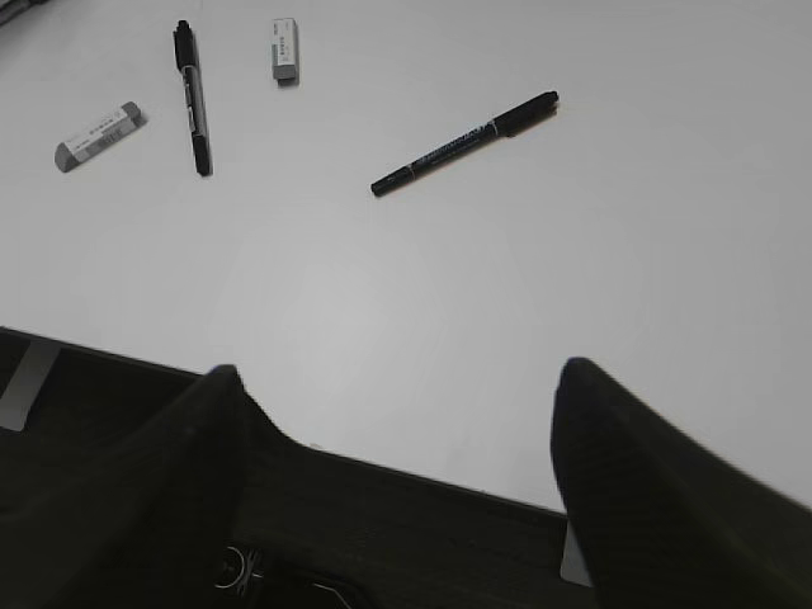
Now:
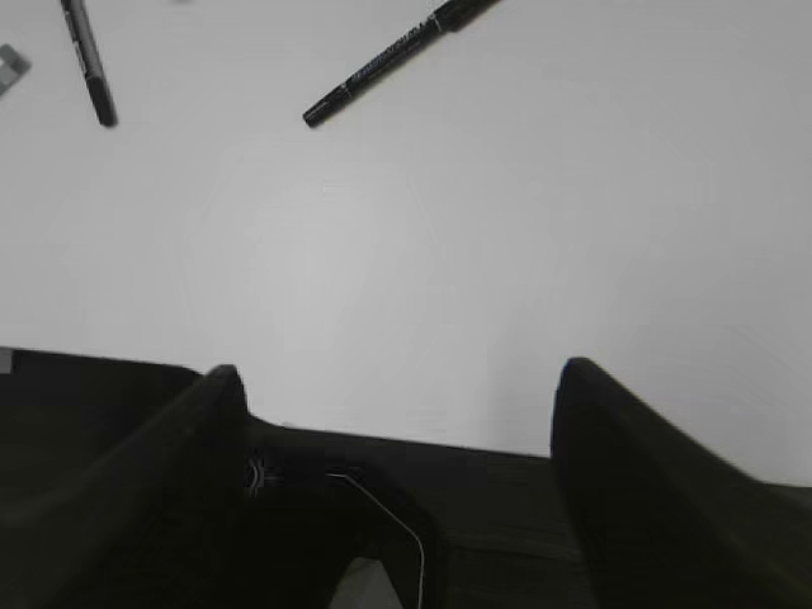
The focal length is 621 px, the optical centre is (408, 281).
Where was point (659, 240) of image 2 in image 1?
[677, 329]
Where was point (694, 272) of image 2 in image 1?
[709, 361]
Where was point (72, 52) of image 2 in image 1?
[185, 115]
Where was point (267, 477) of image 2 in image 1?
[253, 574]
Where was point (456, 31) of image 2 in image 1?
[510, 136]
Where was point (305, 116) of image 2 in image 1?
[372, 186]
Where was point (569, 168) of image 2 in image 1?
[599, 257]
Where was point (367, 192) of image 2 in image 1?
[417, 255]
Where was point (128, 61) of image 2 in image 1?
[230, 128]
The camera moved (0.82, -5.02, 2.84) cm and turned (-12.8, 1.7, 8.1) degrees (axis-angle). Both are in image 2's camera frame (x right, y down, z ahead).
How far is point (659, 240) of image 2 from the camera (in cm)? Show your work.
Match in image 1: (677, 329)
Lens distortion: small
Corrected for the turn = (677, 329) rotated by (12.8, -1.7, -8.1) degrees = (653, 153)
Parallax in y = 153 - 240 = -87 px
Pixels from centre = 153 - 281 = -128 px
Depth = (focal length * move down - pixels from centre * move ahead) / parallax = (621 * (-5.02) - (-128) * 2.84) / (-87) = (-3117.42 - (-363.52)) / (-87) = -2753.9 / (-87) = 31.7 cm
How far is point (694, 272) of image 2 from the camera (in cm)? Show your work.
Match in image 1: (709, 361)
Lens distortion: small
Corrected for the turn = (709, 361) rotated by (12.8, -1.7, -8.1) degrees = (686, 180)
Parallax in y = 180 - 272 = -92 px
Pixels from centre = 180 - 281 = -101 px
Depth = (focal length * move down - pixels from centre * move ahead) / parallax = (621 * (-5.02) - (-101) * 2.84) / (-92) = (-3117.42 - (-286.84)) / (-92) = -2830.58 / (-92) = 30.8 cm
